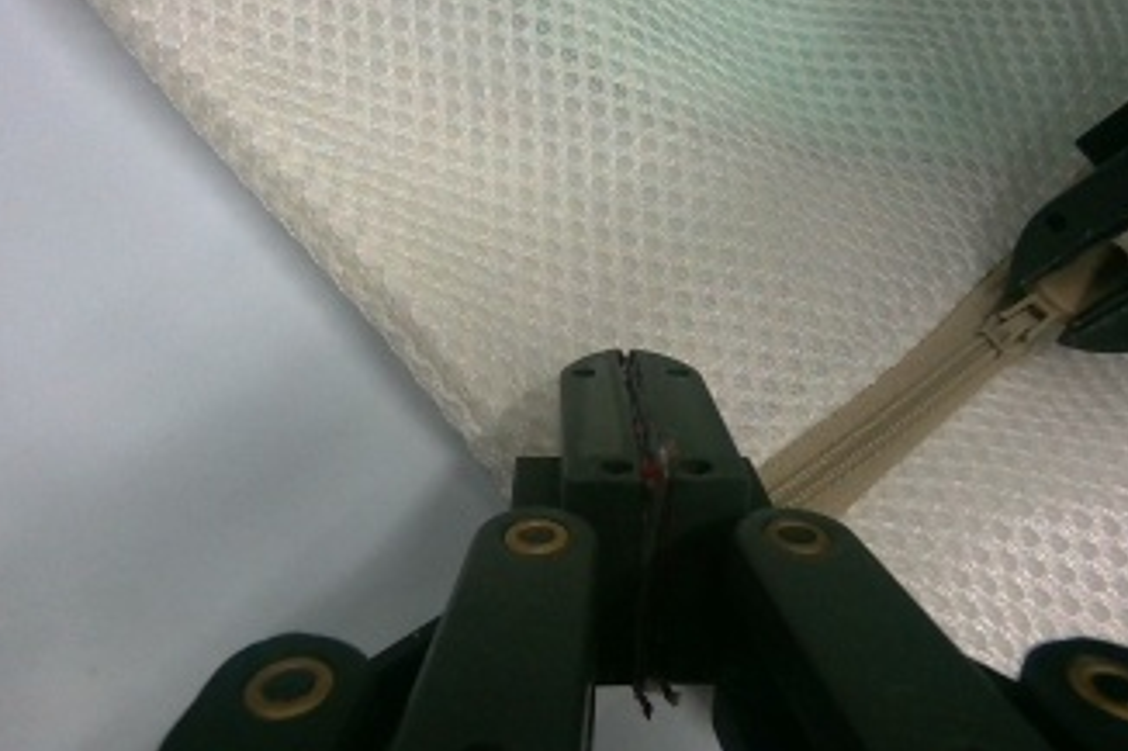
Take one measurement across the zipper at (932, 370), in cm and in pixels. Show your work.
Actual span ~ 1.2 cm
Edges: (914, 348), (961, 404)
Apparent span = sqrt((961 - 914)**2 + (404 - 348)**2) = 73 px
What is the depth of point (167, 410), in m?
0.109
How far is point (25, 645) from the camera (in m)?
0.095
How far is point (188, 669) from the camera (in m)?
0.096
